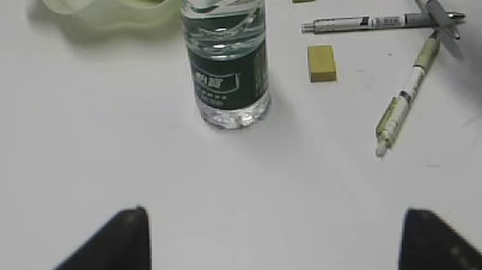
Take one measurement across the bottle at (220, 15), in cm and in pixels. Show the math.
Physical size ≈ 5.3 cm
Edge pixels: (182, 18), (264, 13)
Apparent size = √((264 − 182)² + (18 − 13)²) = 82 px
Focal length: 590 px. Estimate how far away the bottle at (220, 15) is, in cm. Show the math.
Depth = focal length × physical size ÷ apparent size = 590 × 5.3 ÷ 82 = 38.1 cm
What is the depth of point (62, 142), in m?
0.45
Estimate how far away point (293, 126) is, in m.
0.46
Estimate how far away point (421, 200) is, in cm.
40.5
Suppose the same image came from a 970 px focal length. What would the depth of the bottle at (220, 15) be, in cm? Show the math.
Depth = focal length × physical size ÷ apparent size = 970 × 5.3 ÷ 82 = 62.7 cm
